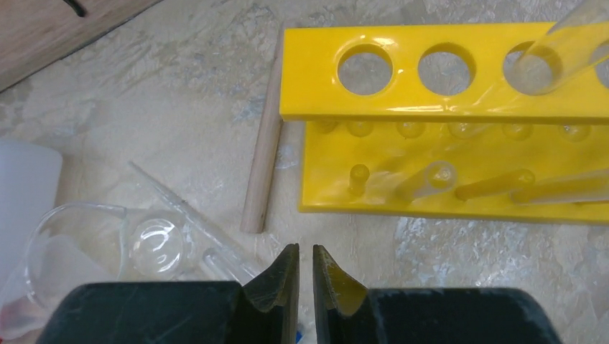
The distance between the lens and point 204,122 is 23.0 cm.
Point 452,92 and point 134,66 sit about 24.0 cm from each other.
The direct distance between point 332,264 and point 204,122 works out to 16.4 cm.
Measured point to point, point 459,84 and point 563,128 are 6.5 cm apart.
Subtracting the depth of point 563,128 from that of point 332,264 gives -7.3 cm.
